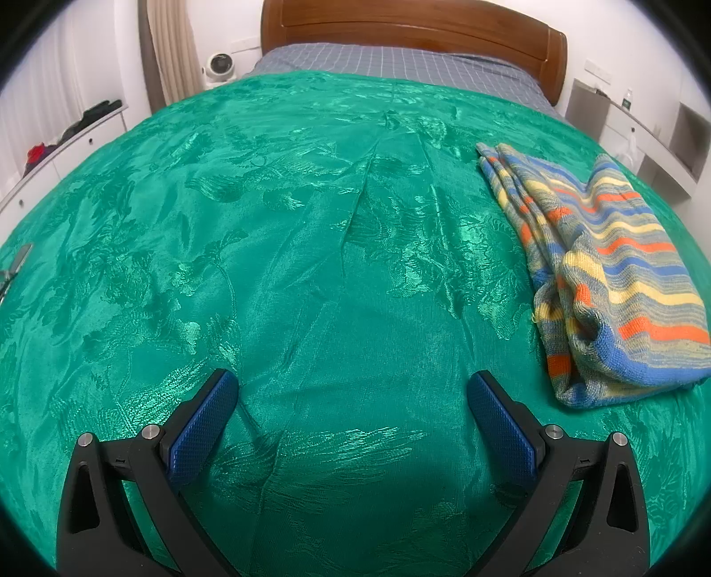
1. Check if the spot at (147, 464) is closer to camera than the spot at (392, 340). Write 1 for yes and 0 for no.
1
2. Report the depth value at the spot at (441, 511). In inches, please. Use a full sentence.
The distance between the lens and the spot at (441, 511) is 2.5 in.
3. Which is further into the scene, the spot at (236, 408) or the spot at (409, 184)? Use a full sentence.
As for the spot at (236, 408) and the spot at (409, 184), the farther away is the spot at (409, 184).
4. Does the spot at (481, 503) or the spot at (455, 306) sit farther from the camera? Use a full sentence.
When the spot at (481, 503) and the spot at (455, 306) are compared by camera distance, the farther is the spot at (455, 306).
